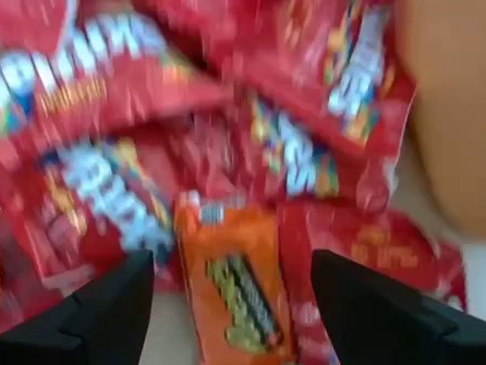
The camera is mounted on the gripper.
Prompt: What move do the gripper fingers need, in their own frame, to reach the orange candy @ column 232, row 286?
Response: Left: 0.1 cm; down: 0.7 cm; back: 0.5 cm

